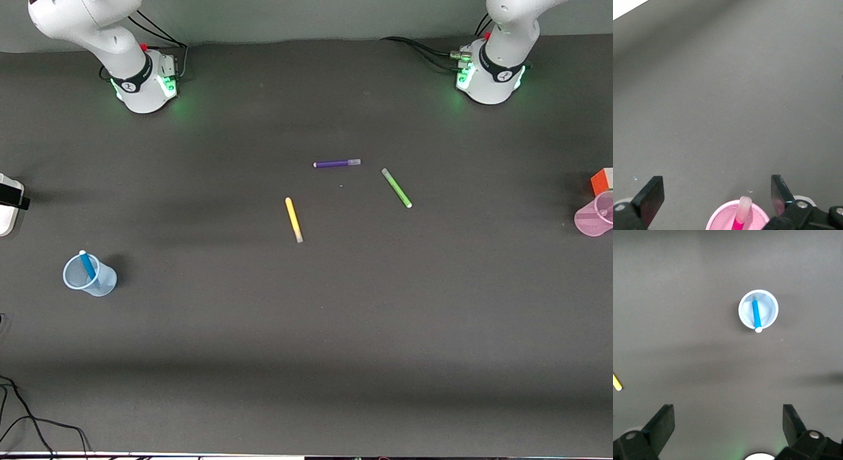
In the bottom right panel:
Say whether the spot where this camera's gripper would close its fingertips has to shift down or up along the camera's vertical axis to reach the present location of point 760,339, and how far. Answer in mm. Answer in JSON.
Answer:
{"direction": "up", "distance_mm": 75}

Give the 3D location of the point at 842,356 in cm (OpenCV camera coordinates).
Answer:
(34.2, 3.5, 53.3)

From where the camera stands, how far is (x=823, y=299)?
0.491 meters

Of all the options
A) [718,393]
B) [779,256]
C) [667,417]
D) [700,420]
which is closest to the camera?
[667,417]

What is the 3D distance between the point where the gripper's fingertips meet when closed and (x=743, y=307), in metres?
0.374

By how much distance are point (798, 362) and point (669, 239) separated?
0.498 meters

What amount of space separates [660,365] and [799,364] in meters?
0.441

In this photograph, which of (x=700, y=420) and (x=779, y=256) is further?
(x=700, y=420)

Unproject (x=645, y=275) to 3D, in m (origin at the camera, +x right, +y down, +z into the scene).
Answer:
(-0.230, -0.195, 0.527)

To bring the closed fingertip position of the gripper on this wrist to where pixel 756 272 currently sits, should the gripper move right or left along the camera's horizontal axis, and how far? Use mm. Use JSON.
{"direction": "right", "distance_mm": 80}

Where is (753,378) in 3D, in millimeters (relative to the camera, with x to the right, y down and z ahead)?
(82, 108, 587)

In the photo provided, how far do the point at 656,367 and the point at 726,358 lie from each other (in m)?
0.233

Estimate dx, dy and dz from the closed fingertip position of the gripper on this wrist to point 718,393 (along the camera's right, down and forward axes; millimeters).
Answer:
(-29, 101, 454)

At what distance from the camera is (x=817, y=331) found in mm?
520

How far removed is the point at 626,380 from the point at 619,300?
0.879 feet

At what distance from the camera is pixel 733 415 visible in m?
0.638

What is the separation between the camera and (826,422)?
607 millimetres

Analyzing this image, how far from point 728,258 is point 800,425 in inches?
18.47

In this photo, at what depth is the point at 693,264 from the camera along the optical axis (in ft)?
1.651

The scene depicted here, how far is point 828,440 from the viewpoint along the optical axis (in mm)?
104

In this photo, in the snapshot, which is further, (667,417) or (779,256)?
(779,256)

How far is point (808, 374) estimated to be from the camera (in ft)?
1.847

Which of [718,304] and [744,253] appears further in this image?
[718,304]

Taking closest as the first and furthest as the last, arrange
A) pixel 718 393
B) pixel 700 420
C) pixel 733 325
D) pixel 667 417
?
1. pixel 667 417
2. pixel 733 325
3. pixel 718 393
4. pixel 700 420

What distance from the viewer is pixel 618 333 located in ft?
1.939

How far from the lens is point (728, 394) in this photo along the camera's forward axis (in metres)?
0.614

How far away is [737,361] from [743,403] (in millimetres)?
152
